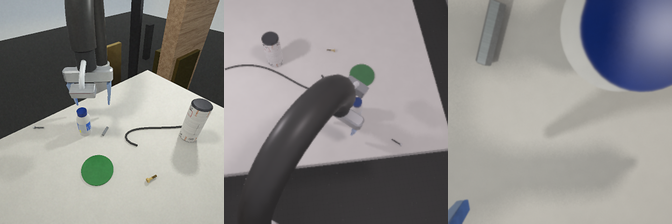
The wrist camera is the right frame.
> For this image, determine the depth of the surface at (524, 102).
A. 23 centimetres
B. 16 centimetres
B. 16 centimetres
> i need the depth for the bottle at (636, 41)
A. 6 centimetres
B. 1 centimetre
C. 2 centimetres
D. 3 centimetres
A. 6 centimetres
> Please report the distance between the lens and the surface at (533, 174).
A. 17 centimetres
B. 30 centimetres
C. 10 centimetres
A. 17 centimetres
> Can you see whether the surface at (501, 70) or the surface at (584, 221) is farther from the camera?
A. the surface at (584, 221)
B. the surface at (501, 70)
A. the surface at (584, 221)
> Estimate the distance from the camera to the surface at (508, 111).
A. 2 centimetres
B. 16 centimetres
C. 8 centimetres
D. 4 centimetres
B. 16 centimetres
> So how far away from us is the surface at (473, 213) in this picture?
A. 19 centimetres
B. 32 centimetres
A. 19 centimetres
